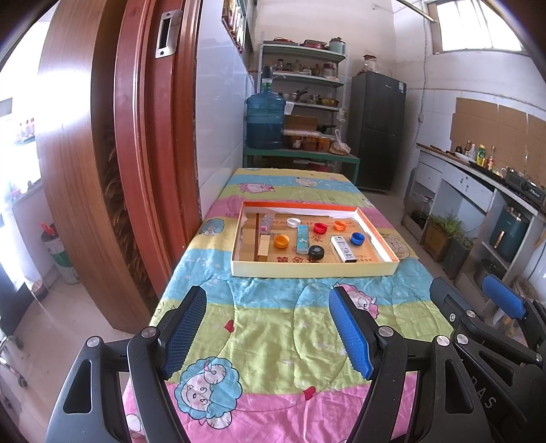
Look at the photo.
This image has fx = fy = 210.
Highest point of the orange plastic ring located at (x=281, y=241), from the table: 0.6 in
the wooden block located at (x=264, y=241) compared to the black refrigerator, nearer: the wooden block
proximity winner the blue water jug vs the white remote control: the white remote control
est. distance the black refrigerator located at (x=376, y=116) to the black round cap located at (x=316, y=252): 92.3 in
